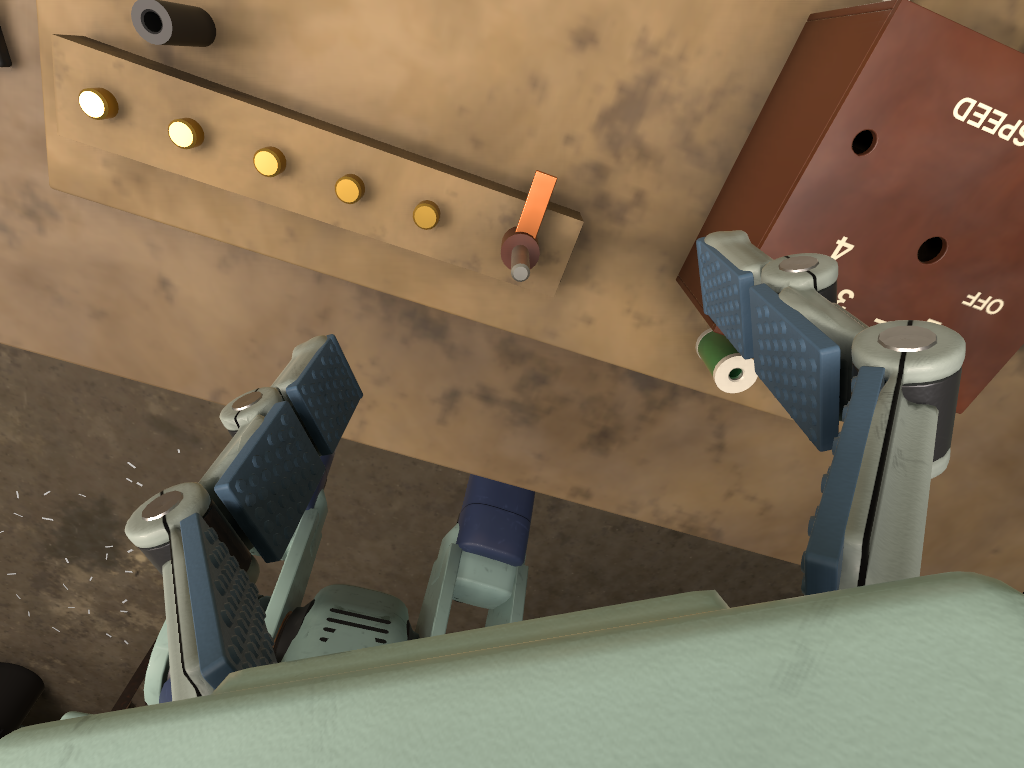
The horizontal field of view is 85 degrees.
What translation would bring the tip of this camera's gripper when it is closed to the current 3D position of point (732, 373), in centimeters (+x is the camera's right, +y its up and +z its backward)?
(11.5, -0.9, -12.6)

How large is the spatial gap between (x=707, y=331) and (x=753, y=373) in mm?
38

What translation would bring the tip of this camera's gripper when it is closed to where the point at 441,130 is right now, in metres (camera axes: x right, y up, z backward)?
(-0.035, 0.105, -0.094)

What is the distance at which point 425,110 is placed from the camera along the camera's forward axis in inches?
10.23

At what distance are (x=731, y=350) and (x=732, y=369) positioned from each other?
1.0 centimetres

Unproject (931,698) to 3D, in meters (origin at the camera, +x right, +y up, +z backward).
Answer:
(0.027, -0.020, -0.035)

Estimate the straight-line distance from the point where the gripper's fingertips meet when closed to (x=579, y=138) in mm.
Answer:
143

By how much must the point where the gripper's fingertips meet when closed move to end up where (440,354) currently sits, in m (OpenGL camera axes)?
(-0.044, 0.003, -0.167)

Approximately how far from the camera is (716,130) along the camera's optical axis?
0.263 metres

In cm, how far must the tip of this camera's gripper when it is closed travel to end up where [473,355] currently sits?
16.9

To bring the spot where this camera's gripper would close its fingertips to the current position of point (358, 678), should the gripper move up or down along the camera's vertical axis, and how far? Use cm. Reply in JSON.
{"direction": "down", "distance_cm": 4.0}

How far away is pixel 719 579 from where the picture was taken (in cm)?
166.6

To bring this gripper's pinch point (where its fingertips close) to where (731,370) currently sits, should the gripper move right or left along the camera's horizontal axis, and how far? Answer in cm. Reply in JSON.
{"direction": "right", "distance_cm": 11.1}

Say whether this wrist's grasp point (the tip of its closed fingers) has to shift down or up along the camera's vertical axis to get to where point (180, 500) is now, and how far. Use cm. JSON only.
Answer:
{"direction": "down", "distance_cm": 3.9}

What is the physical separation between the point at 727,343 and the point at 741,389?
0.025 meters

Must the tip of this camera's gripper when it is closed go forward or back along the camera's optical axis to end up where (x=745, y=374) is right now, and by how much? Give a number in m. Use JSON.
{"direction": "forward", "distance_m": 0.117}

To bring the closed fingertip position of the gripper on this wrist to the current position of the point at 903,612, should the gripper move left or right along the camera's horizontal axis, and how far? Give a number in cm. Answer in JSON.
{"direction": "right", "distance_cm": 2.7}

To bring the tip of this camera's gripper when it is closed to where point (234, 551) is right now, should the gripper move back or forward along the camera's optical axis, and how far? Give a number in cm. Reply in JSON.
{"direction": "back", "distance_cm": 4.8}

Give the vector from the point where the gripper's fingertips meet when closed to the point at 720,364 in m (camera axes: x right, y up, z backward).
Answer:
(0.105, -0.005, -0.115)

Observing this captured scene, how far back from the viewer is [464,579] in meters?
0.633
